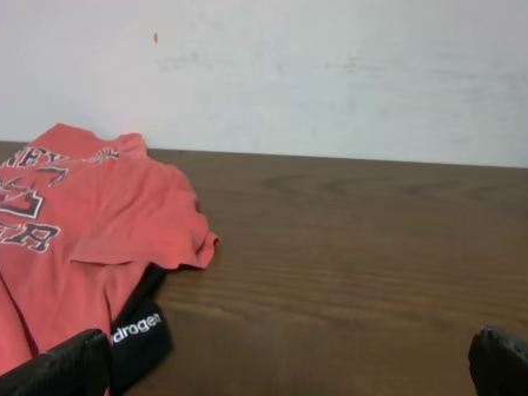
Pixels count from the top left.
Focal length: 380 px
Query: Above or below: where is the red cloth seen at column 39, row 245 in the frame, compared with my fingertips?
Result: above
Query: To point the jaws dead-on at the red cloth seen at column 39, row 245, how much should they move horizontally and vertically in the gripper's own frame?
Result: 22.6 cm left / 10.3 cm down
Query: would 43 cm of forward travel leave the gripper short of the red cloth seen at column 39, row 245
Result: no
